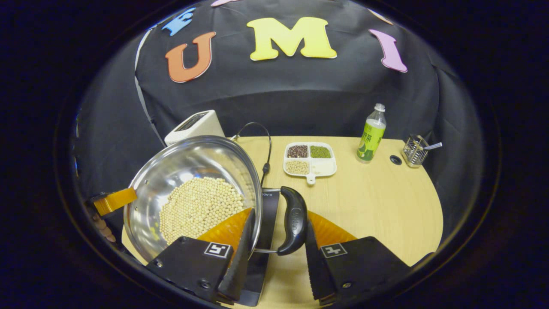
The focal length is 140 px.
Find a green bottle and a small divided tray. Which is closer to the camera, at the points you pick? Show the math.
Green bottle: at (376, 123), depth ≈ 29.7 cm
Small divided tray: at (323, 166), depth ≈ 38.9 cm
Comparison: 29.7 < 38.9
Closer: green bottle
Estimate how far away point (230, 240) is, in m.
0.080
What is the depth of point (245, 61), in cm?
43.3
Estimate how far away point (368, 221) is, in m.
0.240
